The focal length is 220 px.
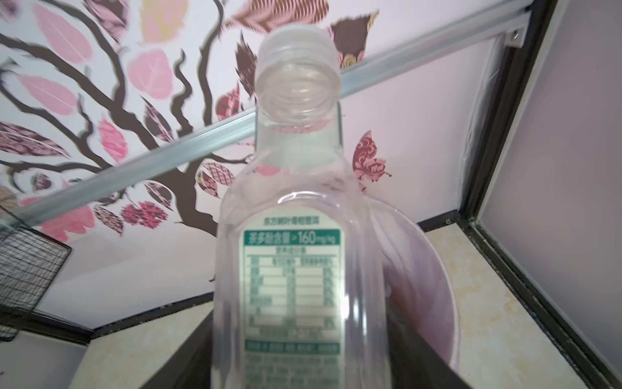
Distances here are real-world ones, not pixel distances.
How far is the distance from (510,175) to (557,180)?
0.293ft

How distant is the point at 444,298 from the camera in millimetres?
221

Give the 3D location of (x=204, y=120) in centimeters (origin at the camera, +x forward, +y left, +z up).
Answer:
(35.5, 15.9, 9.7)

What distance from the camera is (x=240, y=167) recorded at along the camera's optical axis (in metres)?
0.430

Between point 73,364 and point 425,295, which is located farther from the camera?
point 73,364

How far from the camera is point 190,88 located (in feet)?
1.053

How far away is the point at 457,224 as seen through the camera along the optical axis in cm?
56.7

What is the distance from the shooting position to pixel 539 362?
0.358 m

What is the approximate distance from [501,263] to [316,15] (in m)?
0.607

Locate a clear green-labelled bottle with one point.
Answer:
[295,269]

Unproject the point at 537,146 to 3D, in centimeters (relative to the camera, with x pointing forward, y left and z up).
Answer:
(37.0, -40.1, 6.0)

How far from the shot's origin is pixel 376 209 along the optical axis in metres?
0.309

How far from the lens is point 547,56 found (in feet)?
1.034

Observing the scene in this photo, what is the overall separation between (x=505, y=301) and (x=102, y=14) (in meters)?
0.758

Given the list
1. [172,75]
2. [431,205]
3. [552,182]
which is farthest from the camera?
[431,205]

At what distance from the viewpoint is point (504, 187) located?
46.8 cm

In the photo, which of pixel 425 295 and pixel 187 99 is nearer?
pixel 425 295
